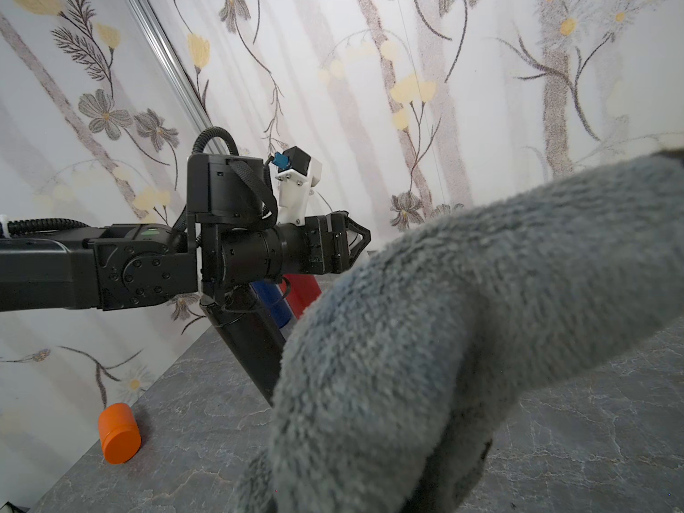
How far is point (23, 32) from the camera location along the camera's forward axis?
0.58m

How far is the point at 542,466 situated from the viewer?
12.13 inches

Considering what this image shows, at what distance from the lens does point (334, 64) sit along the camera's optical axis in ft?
2.06

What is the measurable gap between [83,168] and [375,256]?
0.83 meters

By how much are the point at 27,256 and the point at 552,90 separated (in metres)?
0.66

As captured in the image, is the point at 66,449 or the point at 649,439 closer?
the point at 649,439

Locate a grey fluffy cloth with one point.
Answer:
(486, 335)

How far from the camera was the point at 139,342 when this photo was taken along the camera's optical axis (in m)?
0.73

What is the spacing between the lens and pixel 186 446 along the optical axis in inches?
20.04

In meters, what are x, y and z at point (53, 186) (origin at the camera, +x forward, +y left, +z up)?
(0.612, 0.588, 0.134)

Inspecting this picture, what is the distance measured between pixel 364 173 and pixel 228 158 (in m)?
0.49

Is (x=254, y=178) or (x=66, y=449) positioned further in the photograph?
(x=66, y=449)

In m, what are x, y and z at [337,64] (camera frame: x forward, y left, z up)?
(0.625, 0.010, 0.377)

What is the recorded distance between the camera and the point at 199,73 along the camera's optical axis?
31.83 inches

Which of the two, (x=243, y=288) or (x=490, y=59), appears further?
(x=490, y=59)

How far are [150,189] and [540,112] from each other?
2.771 feet

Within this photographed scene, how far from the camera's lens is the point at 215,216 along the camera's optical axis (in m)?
0.27

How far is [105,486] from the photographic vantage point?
0.51 metres
